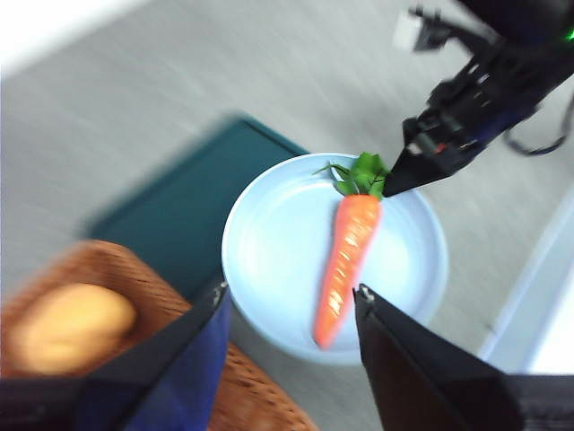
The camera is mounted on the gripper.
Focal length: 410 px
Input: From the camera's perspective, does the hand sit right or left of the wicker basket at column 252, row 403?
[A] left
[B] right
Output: B
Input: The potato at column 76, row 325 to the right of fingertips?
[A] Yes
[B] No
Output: B
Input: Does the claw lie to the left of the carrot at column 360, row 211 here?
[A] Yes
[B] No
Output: A
